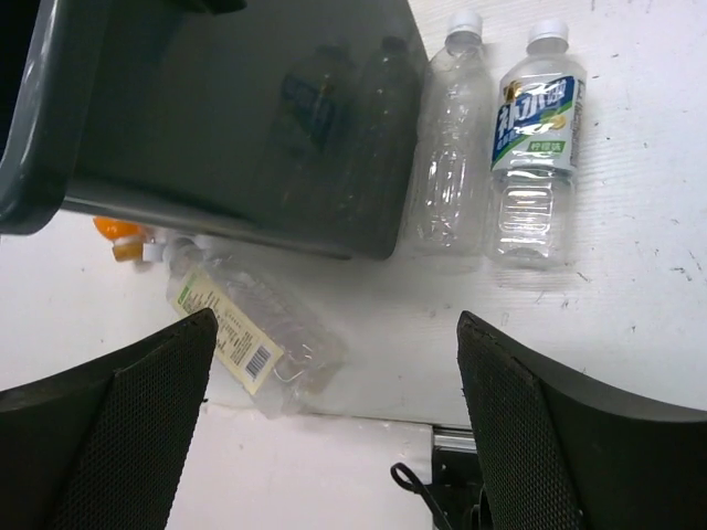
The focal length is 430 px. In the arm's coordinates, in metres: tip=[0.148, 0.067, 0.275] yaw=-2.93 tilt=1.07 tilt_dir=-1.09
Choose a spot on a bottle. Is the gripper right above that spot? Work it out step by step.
Bottle: at (536, 138)
Where the gripper would land: (476, 324)
Offset right in the picture ≈ 0.059 m
Offset up in the picture ≈ 0.136 m
Picture right, in the arm's axes = (cos(yaw), sin(yaw)) = (cos(-2.93), sin(-2.93)) = (-0.978, -0.210)
Picture up, in the arm's axes = (-sin(yaw), cos(yaw)) = (0.210, -0.978)
Move = offset right × picture right + offset up × picture up = 0.059 × (-0.978, -0.210) + 0.136 × (0.210, -0.978) = (-0.029, -0.145) m
Target = tip + move = (0.148, 0.067) + (-0.029, -0.145) = (0.119, -0.078) m
Length of the move = √((-0.029)² + (-0.145)²) = 0.148 m
Lined up (within 0.02 m)? 0.148 ≥ 0.02, so no
